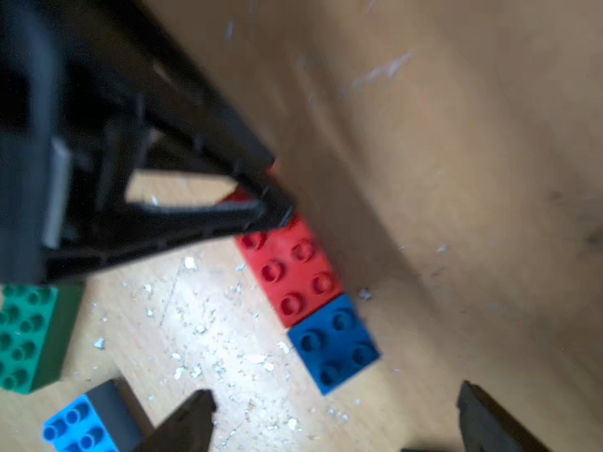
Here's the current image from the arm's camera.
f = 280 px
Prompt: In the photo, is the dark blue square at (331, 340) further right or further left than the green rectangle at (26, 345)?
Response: Right

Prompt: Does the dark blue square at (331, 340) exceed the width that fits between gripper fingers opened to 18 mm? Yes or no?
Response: Yes

